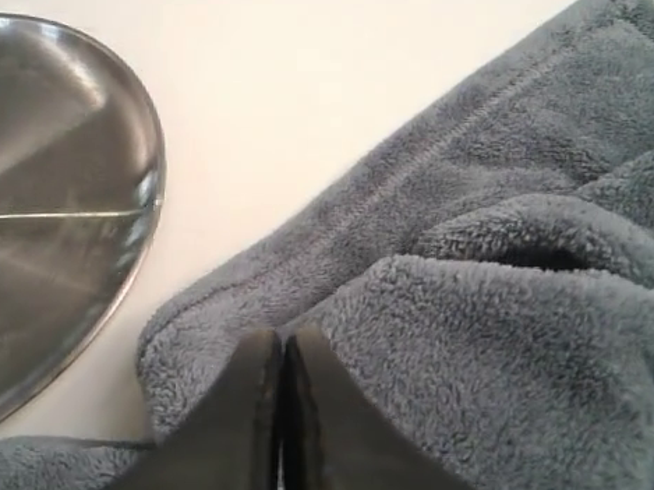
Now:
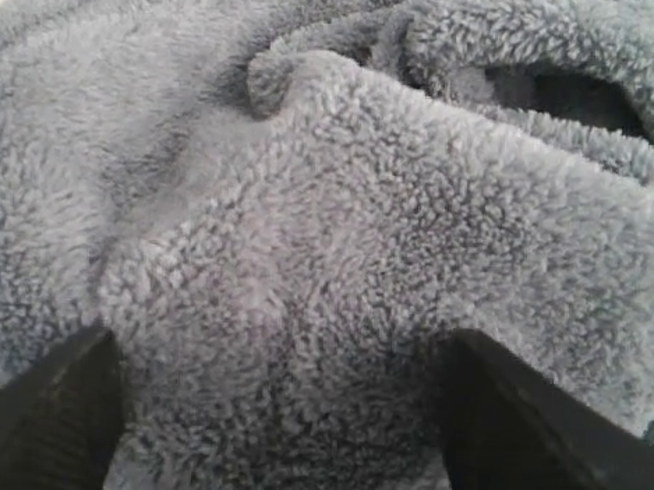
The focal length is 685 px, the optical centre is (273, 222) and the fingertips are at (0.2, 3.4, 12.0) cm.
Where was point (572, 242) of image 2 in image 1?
[541, 319]
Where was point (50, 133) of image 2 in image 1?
[204, 360]
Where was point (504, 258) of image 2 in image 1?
[508, 340]
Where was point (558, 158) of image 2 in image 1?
[522, 271]
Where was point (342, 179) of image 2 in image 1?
[393, 311]
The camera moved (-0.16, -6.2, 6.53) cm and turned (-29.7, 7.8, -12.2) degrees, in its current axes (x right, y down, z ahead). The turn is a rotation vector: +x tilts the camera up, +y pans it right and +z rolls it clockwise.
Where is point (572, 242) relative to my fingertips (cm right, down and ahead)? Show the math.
In image 1: (541, 319)
Lens distortion: small
With the camera's turn undone = (541, 319) rotated by (29.7, -7.8, 12.2) degrees = (459, 3)
Parallax in y = 3 - 242 = -239 px
Pixels from centre = 3 - 222 = -219 px
Depth = (focal length * move down - pixels from centre * move ahead) / parallax = (685 * (-6.2) - (-219) * 6.53) / (-239) = (-4247 - (-1430.07)) / (-239) = -2816.93 / (-239) = 11.8 cm
Right of the camera = (x - centre x) * depth / focal length = (572 - 273) * 11.8 / 685 = 5.2 cm
Down from the camera = (y - centre y) * depth / focal length = (242 - 222) * 11.8 / 685 = 0.3 cm
Offset = (right, down, depth) - fingertips = (5.2, 0.3, 11.8) - (0.2, 3.4, 12.0) = (5.0, -3.1, -0.2) cm
Would closing now pinch that exact spot? no
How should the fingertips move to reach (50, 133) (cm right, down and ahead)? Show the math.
In image 1: (204, 360)
Lens distortion: small
With the camera's turn undone = (204, 360) rotated by (29.7, -7.8, 12.2) degrees = (112, -34)
Parallax in y = -34 - 133 = -167 px
Pixels from centre = -34 - 222 = -256 px
Depth = (focal length * move down - pixels from centre * move ahead) / parallax = (685 * (-6.2) - (-256) * 6.53) / (-167) = (-4247 - (-1671.68)) / (-167) = -2575.32 / (-167) = 15.4 cm
Right of the camera = (x - centre x) * depth / focal length = (50 - 273) * 15.4 / 685 = -5.0 cm
Down from the camera = (y - centre y) * depth / focal length = (133 - 222) * 15.4 / 685 = -2.0 cm
Offset = (right, down, depth) - fingertips = (-5.0, -2.0, 15.4) - (0.2, 3.4, 12.0) = (-5.2, -5.4, 3.4) cm
Would closing now pinch that exact spot? no
